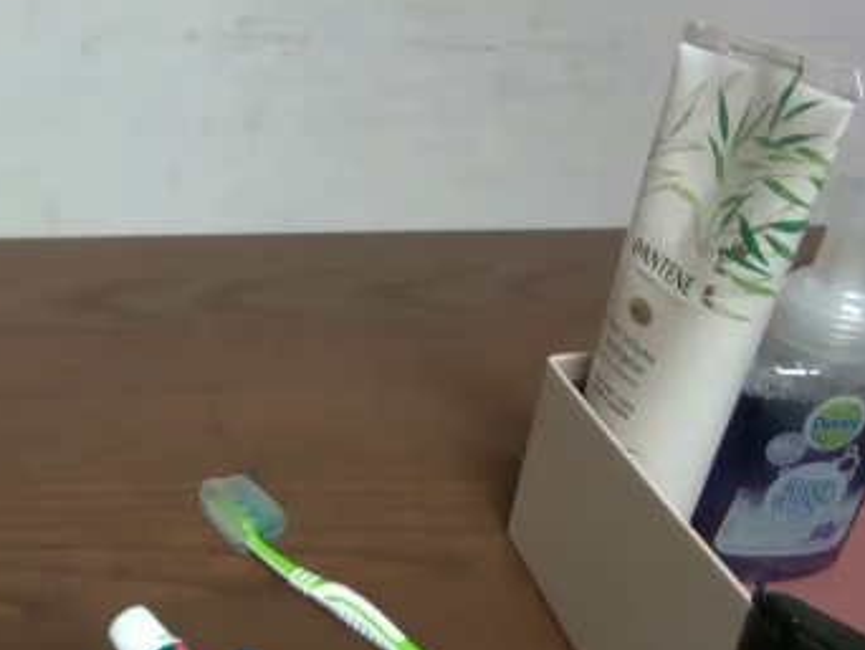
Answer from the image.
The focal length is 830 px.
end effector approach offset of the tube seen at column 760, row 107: 16.4 cm
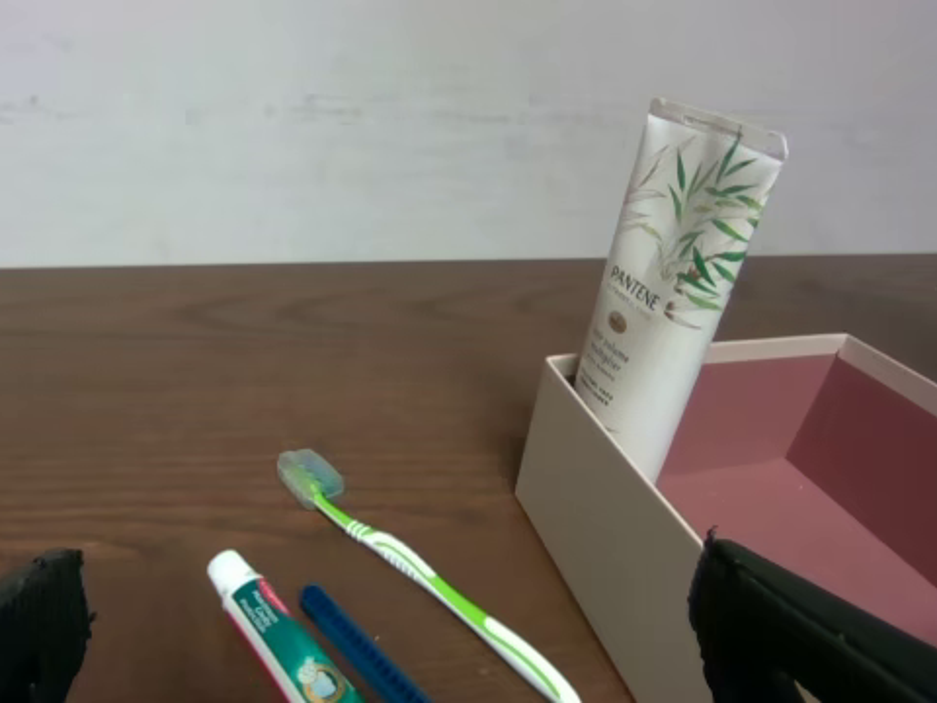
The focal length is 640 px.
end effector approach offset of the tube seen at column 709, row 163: 16.5 cm
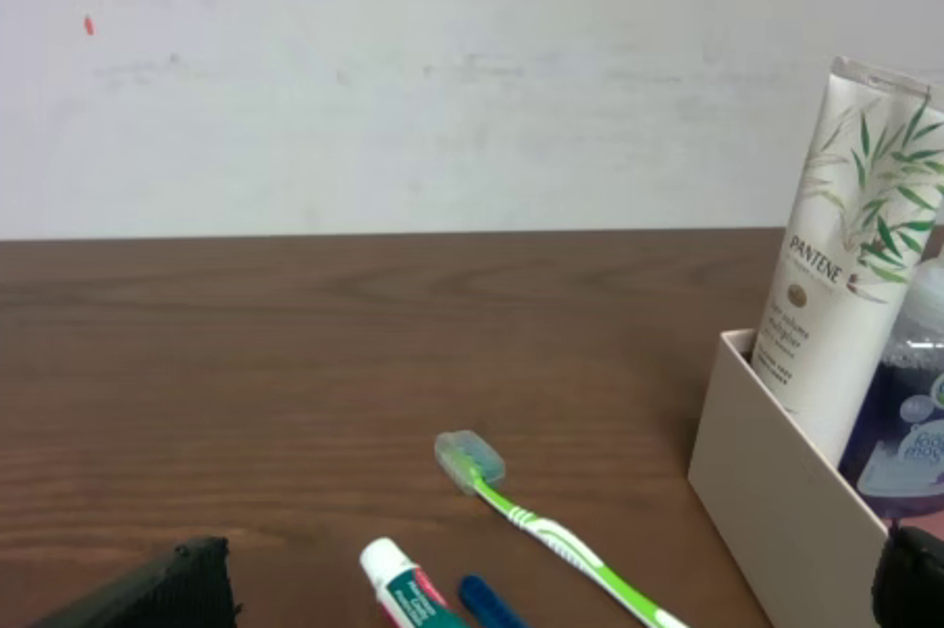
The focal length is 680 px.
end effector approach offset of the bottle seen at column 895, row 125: 16.5 cm
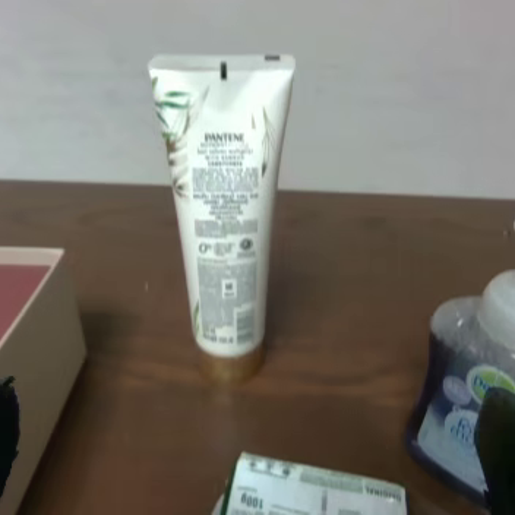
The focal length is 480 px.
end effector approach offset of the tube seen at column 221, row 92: 18.4 cm
